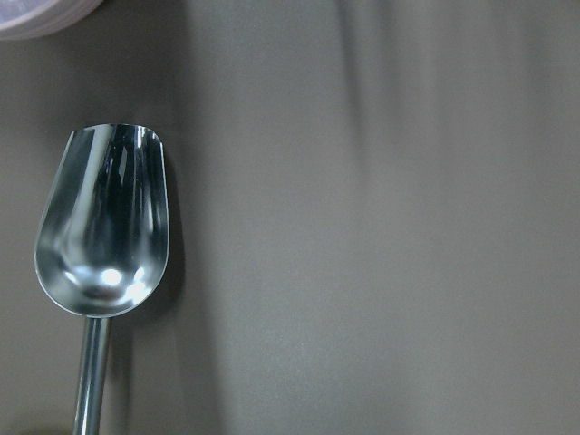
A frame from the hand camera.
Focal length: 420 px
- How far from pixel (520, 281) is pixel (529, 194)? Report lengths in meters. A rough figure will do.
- Approximately 0.07 m
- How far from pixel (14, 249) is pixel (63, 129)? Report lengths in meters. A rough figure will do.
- Approximately 0.11 m
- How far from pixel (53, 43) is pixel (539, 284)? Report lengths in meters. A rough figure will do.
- Approximately 0.45 m
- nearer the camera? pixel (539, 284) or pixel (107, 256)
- Pixel (107, 256)
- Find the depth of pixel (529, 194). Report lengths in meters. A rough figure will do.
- Approximately 0.35 m
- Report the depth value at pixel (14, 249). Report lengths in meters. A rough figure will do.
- Approximately 0.35 m
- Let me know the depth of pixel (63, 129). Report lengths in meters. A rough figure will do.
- Approximately 0.34 m
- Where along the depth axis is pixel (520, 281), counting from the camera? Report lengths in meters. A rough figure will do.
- Approximately 0.36 m
